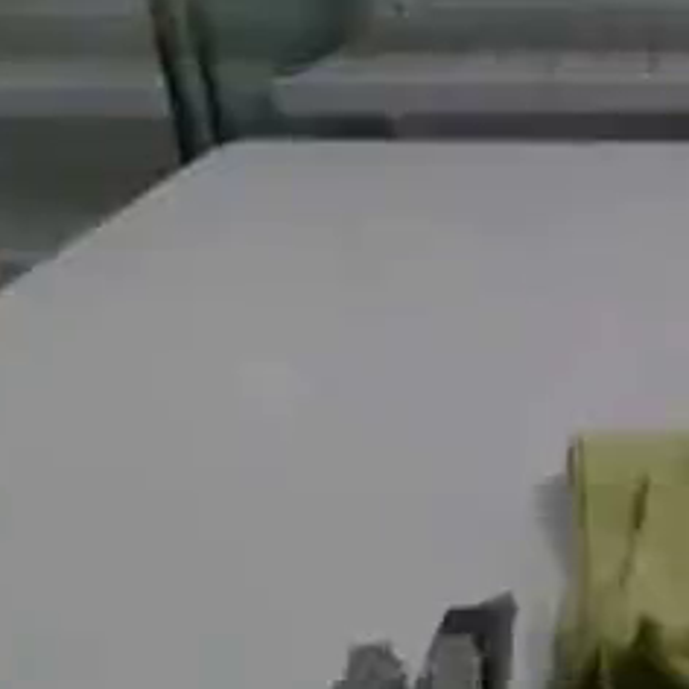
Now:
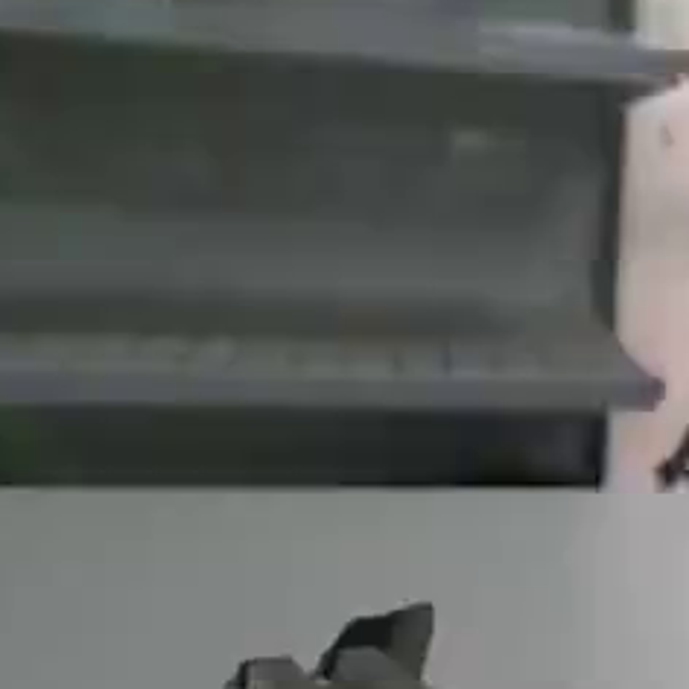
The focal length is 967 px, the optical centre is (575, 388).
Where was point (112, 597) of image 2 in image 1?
[677, 213]
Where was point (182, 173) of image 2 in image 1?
out of view
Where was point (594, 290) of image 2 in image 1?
out of view
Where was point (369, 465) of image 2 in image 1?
out of view
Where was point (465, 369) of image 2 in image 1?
out of view
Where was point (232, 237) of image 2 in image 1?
out of view
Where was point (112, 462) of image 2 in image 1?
hidden
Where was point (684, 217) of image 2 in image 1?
out of view
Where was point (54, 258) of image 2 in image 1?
out of view
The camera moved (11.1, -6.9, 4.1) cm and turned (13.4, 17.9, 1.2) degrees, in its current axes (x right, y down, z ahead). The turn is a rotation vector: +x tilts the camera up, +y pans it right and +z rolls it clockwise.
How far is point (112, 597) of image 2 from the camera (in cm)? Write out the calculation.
Match in image 1: (677, 213)
Lens distortion: small
Corrected for the turn = (677, 213) rotated by (-13.4, -17.9, -1.2) degrees = (370, 443)
Disparity in x = 370 − 112 = 258 px
Pixels from centre = 370 − 575 = -205 px
Depth = (focal length × move right − pixels from centre × move ahead) / disparity = (967 × 11.1 − (-205) × 4.1) / 258 = (10733.7 − (-840.5)) / 258 = 11574.2 / 258 = 44.9 cm
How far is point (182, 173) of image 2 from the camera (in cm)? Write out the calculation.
Match in image 1: out of view, so can't triangulate
Estimated depth ≈ 127.6 cm
